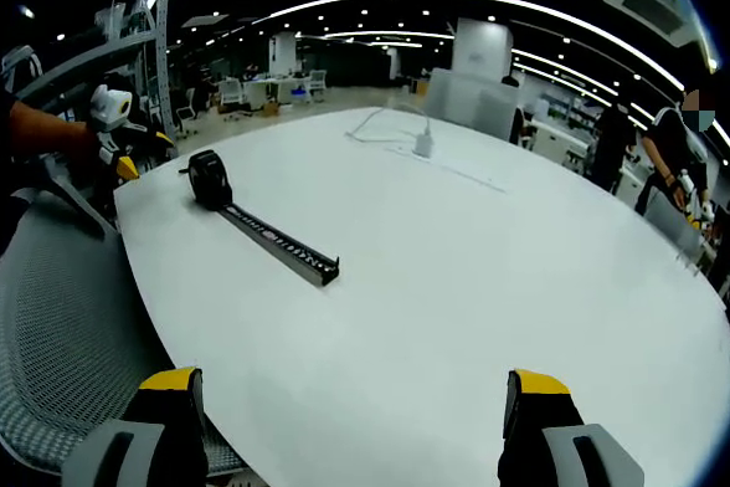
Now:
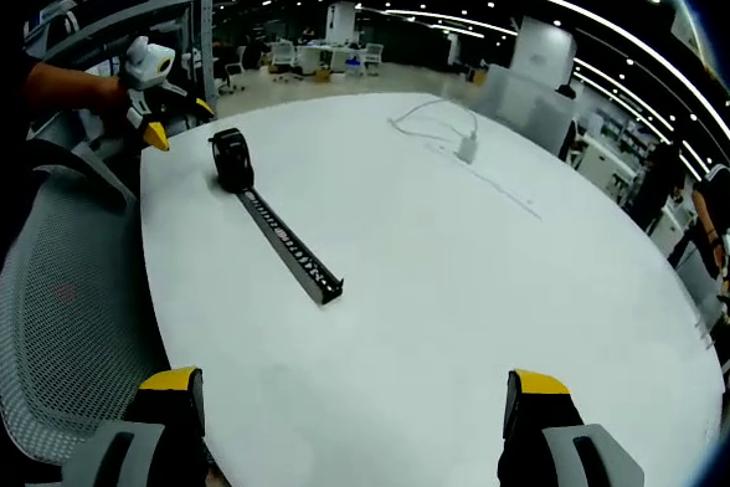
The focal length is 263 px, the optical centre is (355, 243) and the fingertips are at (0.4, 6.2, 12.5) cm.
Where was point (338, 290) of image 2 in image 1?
[335, 270]
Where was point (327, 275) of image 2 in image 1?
[322, 259]
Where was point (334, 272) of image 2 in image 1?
[328, 255]
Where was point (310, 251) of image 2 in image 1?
[302, 243]
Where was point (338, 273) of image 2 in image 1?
[331, 256]
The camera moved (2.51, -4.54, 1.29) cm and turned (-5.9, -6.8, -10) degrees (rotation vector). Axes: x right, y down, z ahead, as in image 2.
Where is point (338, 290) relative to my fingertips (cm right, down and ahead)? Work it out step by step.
Match in image 1: (335, 270)
Lens distortion: small
Corrected for the turn = (335, 270) rotated by (5.9, 6.8, 10) degrees = (364, 242)
Disparity in y = 242 − 290 = -48 px
Pixels from centre = 242 − 243 = -1 px
Depth = (focal length × move down − pixels from centre × move ahead) / disparity = (263 × (-4.54) − (-1) × 1.29) / (-48) = (-1194.02 − (-1.29)) / (-48) = -1192.73 / (-48) = 24.8 cm
Right of the camera = (x − centre x) × depth / focal length = (338 − 355) × 24.8 / 263 = -1.6 cm
Down from the camera = (y − centre y) × depth / focal length = (290 − 243) × 24.8 / 263 = 4.4 cm
Offset = (right, down, depth) − fingertips = (-1.6, 4.4, 24.8) − (0.4, 6.2, 12.5) = (-2.0, -1.8, 12.3) cm
Between the fingers? no
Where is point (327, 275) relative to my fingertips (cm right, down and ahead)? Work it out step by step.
Match in image 1: (322, 259)
Lens distortion: small
Corrected for the turn = (322, 259) rotated by (5.9, 6.8, 10) degrees = (353, 229)
Disparity in y = 229 − 275 = -46 px
Pixels from centre = 229 − 243 = -14 px
Depth = (focal length × move down − pixels from centre × move ahead) / disparity = (263 × (-4.54) − (-14) × 1.29) / (-46) = (-1194.02 − (-18.06)) / (-46) = -1175.96 / (-46) = 25.6 cm
Right of the camera = (x − centre x) × depth / focal length = (327 − 355) × 25.6 / 263 = -2.7 cm
Down from the camera = (y − centre y) × depth / focal length = (275 − 243) × 25.6 / 263 = 3.1 cm
Offset = (right, down, depth) − fingertips = (-2.7, 3.1, 25.6) − (0.4, 6.2, 12.5) = (-3.1, -3.1, 13.1) cm
Between the fingers? no
